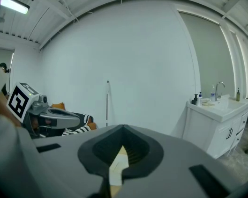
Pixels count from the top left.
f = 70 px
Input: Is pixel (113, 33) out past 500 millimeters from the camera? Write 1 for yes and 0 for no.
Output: 1
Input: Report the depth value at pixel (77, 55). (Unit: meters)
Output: 0.947
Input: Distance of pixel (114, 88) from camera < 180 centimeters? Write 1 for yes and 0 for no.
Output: 1
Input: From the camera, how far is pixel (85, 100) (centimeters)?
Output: 102.3
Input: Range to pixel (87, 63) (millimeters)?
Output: 922
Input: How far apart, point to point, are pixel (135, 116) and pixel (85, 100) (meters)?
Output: 0.777
